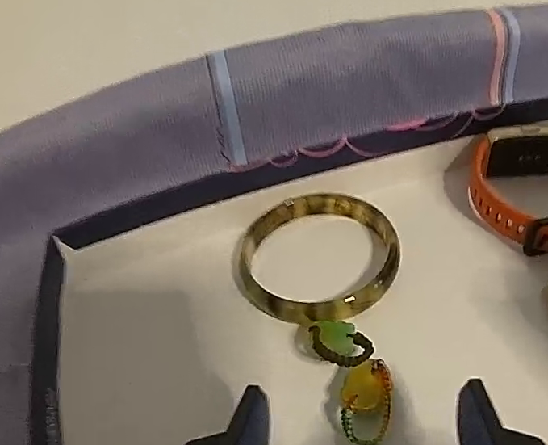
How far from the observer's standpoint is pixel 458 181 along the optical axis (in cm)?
21.3

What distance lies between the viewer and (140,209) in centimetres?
20.1

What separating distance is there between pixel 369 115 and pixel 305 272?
4.85 inches

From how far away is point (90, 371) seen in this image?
0.176 metres

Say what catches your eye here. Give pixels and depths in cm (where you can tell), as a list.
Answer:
- bangle (320, 258)
- white tray (133, 296): 19.8 cm

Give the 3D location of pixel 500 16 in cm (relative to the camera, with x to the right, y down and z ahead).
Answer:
(13.3, -13.2, 26.4)

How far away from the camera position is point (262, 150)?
0.901 ft

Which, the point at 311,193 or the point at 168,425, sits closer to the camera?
the point at 168,425

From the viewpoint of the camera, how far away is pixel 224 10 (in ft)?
0.820

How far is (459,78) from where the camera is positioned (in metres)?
0.273

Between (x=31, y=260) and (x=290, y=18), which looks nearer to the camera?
(x=31, y=260)

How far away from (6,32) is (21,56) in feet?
0.055

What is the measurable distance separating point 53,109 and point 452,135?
0.694ft

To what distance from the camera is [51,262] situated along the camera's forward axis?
0.187m

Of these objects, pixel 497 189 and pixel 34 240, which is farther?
pixel 34 240

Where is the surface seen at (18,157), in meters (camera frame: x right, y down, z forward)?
(-0.143, -0.039, 0.248)

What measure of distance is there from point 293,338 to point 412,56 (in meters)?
0.179

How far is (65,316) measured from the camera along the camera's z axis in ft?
0.640
